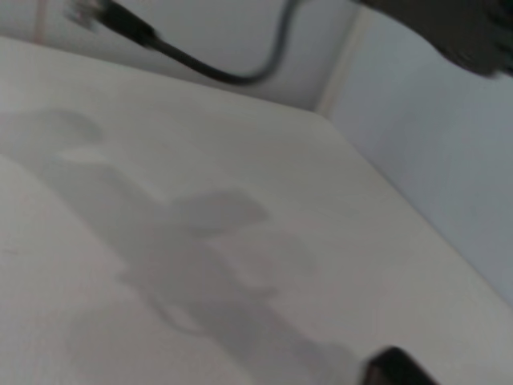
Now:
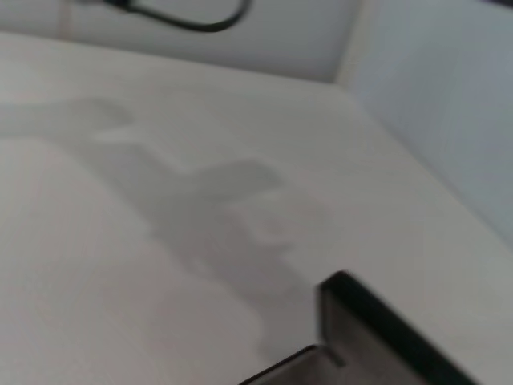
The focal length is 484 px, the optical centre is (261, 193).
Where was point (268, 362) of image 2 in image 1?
out of view
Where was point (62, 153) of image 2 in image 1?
[36, 174]
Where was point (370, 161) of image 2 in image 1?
[357, 197]
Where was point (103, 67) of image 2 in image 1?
[79, 77]
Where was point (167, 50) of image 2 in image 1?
[147, 63]
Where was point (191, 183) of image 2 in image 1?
[178, 214]
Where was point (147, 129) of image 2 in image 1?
[128, 150]
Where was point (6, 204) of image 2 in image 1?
out of view
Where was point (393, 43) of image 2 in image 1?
[382, 78]
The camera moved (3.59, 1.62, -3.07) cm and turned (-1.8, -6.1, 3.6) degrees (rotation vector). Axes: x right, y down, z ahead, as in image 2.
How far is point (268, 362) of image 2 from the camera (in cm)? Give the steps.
Same point in image 1: out of view, so can't triangulate
Estimated depth ≈ 27.8 cm
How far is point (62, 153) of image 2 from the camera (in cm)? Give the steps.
Same point in image 1: (36, 174)
Lens distortion: small
Without the rotation = (36, 174) rotated by (1.8, 6.1, -3.6) degrees = (94, 172)
Shift in x = 94 - 62 = 32 px
Pixels from centre = 94 - 261 = -167 px
Depth = (focal length × move right - pixels from centre × move ahead) / shift = (484 × 3.59 - (-167) × (-3.07)) / 32 = (1737.56 - 512.69) / 32 = 1224.87 / 32 = 38.3 cm
